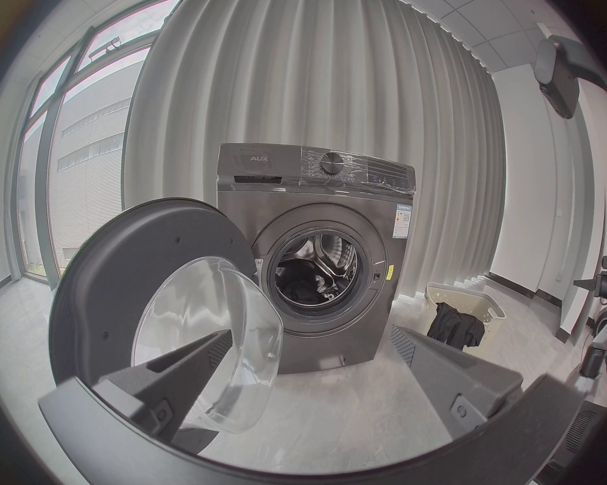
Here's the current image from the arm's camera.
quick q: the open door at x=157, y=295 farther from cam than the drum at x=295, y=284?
No.

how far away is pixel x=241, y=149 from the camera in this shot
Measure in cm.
38.6 cm.

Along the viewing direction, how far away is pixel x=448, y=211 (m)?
1.078 m.

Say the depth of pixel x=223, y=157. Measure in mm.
380 mm.

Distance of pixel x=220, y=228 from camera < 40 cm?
Yes.

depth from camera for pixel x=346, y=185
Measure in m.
0.441 m.

